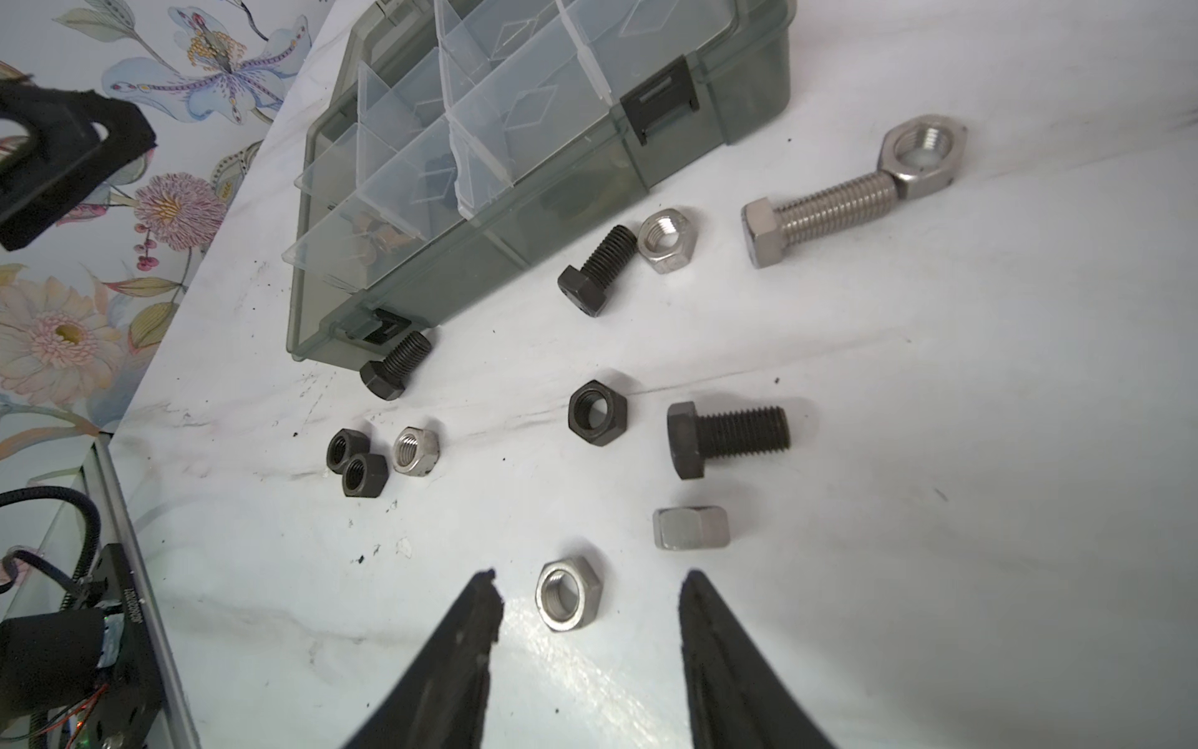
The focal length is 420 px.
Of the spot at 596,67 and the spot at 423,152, the spot at 423,152 is higher.
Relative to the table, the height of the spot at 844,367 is 0 inches.
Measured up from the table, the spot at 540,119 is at 1 inch.
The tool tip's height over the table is 3 inches.
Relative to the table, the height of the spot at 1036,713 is 0 inches.
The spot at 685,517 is 1 inch above the table.
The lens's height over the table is 7 inches.
